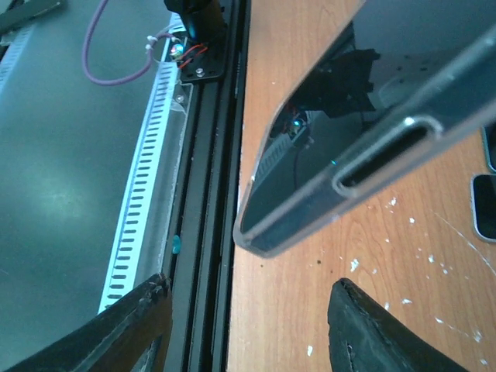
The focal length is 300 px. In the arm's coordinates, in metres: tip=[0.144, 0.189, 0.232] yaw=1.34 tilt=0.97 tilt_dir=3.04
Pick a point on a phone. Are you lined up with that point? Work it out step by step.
Phone: at (483, 182)
Where the gripper would land if lowered straight down: (297, 323)
Offset right in the image ~ 0.196 m
Offset up in the image ~ 0.125 m
Image right, in the arm's axes = (cos(yaw), sin(yaw)) = (cos(1.34), sin(1.34)) = (0.229, 0.973)
Image up, in the arm's axes = (-sin(yaw), cos(yaw)) = (-0.973, 0.229)
Move = offset right * image right + offset up * image up = 0.196 * (0.229, 0.973) + 0.125 * (-0.973, 0.229) = (-0.077, 0.219) m
Target = tip + move = (0.144, 0.189) + (-0.077, 0.219) = (0.067, 0.408) m
Length of the move = sqrt((-0.077)**2 + 0.219**2) = 0.232 m
Lined up (within 0.02 m)? 0.232 >= 0.02, so no
